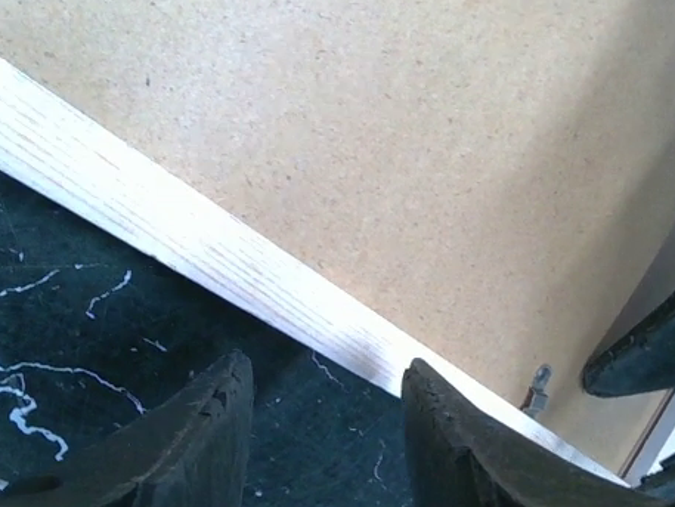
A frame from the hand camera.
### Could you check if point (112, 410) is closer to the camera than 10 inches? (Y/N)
Y.

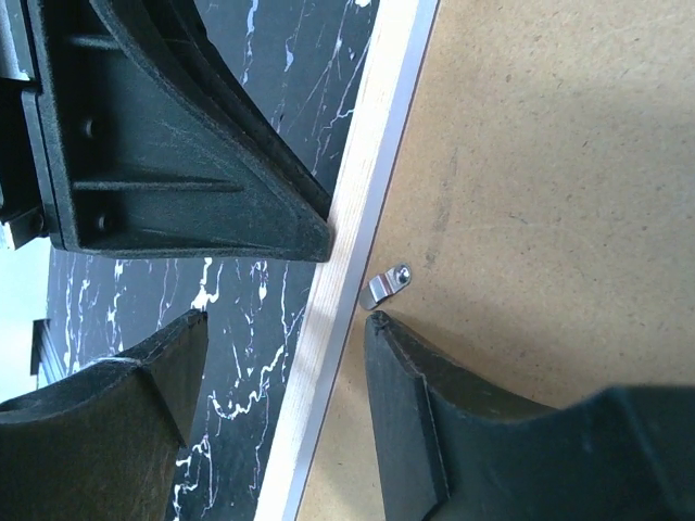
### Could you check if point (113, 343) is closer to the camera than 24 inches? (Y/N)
Y.

